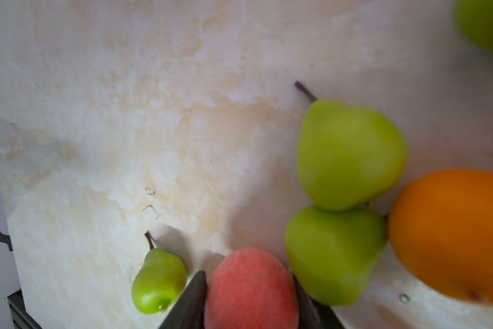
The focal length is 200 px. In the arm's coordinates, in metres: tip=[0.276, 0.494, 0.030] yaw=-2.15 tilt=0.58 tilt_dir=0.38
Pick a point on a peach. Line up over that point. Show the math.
Peach: at (251, 301)
Where the gripper would land: (248, 279)
Offset right in the image ≈ 0.011 m
Offset up in the image ≈ 0.006 m, ignoring height (the point only appears below the landing spot because of the viewpoint)
Image right, in the arm's axes = (cos(yaw), sin(yaw)) = (cos(-2.15), sin(-2.15)) = (-0.547, -0.837)
Image up, in the arm's axes = (-sin(yaw), cos(yaw)) = (0.837, -0.547)
Move = offset right × image right + offset up × image up = 0.011 × (-0.547, -0.837) + 0.006 × (0.837, -0.547) = (-0.001, -0.012) m
Goal = tip + move = (0.276, 0.494) + (-0.001, -0.012) = (0.275, 0.482) m
Distance to move = √((-0.001)² + (-0.012)²) = 0.012 m
Lined up already (within 0.02 m)? 0.012 < 0.02, so yes
